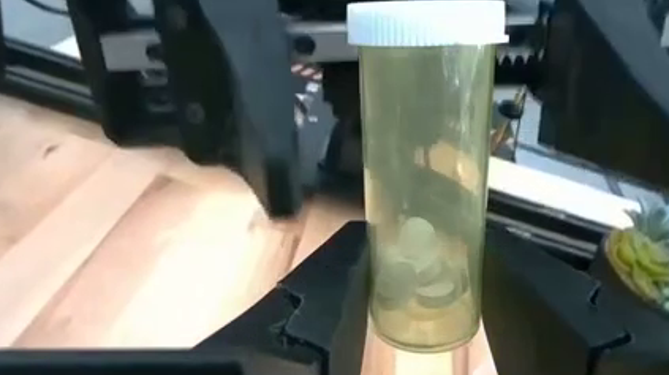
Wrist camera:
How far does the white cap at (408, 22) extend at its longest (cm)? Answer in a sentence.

In the real world, the longest dimension of the white cap at (408, 22) is about 2.5 centimetres.

